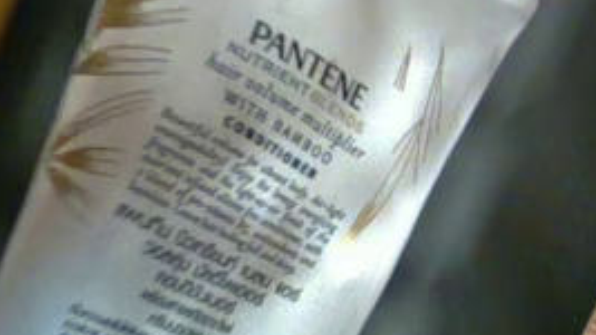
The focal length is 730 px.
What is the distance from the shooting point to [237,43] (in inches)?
4.53

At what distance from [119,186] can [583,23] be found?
0.097 m

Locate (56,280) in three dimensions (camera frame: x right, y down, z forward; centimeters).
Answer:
(-3.6, 1.7, 10.4)

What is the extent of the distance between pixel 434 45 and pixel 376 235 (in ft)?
0.112

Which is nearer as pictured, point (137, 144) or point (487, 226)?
point (137, 144)

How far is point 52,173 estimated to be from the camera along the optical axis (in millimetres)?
107

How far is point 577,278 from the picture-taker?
14.4 centimetres

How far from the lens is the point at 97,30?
0.111m

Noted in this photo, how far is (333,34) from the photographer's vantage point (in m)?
0.123

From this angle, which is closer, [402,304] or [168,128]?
[168,128]

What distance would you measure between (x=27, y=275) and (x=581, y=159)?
106 millimetres

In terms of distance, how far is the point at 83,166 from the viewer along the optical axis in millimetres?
107

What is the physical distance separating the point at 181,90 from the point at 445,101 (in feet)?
0.161

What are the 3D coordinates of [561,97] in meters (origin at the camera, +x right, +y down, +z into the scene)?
(0.050, -0.013, 0.151)

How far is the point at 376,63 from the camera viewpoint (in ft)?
0.415

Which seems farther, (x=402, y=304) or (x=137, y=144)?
(x=402, y=304)

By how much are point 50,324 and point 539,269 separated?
0.093 m

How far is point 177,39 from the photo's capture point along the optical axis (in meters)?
0.112

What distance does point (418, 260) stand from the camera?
0.486ft

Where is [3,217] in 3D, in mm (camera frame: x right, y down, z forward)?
(-52, 9, 122)
